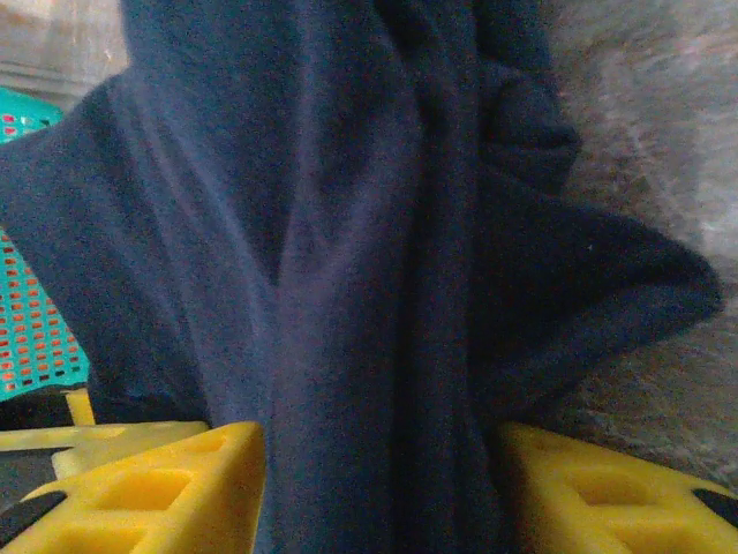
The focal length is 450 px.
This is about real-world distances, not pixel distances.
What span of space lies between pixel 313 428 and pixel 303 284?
2.1 centimetres

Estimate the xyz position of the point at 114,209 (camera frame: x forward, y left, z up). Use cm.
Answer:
(11.5, 6.7, 1.6)

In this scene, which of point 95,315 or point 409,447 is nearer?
point 409,447

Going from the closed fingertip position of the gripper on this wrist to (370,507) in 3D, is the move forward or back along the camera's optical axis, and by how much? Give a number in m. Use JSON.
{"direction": "back", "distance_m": 0.030}

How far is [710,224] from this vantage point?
0.065 m

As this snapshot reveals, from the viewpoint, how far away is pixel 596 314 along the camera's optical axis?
0.070m

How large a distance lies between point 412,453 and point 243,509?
3.6 centimetres

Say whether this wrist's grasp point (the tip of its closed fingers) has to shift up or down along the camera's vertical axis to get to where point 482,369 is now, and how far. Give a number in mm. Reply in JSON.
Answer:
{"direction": "up", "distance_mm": 19}

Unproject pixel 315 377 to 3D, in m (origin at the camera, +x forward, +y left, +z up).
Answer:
(0.063, 0.008, -0.015)

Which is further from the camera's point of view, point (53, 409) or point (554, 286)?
point (53, 409)

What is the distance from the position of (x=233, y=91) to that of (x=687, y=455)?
0.305ft

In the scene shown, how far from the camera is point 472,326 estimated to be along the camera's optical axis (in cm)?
7.7

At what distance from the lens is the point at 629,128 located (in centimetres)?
7.1

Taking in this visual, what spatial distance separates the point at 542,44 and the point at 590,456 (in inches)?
2.73

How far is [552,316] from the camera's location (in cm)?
7.5

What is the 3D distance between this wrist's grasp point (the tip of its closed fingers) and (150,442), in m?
0.068

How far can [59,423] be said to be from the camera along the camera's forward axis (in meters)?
0.166

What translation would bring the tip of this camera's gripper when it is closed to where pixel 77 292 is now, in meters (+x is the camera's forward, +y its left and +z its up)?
(0.035, 0.085, 0.030)

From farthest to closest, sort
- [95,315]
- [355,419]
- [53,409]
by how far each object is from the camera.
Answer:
1. [53,409]
2. [95,315]
3. [355,419]

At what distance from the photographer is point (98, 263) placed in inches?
4.84

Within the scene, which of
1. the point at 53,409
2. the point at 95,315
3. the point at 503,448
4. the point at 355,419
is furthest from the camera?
the point at 53,409

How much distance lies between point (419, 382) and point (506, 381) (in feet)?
0.060

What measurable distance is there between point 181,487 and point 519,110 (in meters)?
0.080

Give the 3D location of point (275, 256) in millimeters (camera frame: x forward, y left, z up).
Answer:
(78, 17, 3)

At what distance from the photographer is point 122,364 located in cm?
13.7

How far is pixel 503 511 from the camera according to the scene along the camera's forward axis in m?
0.084
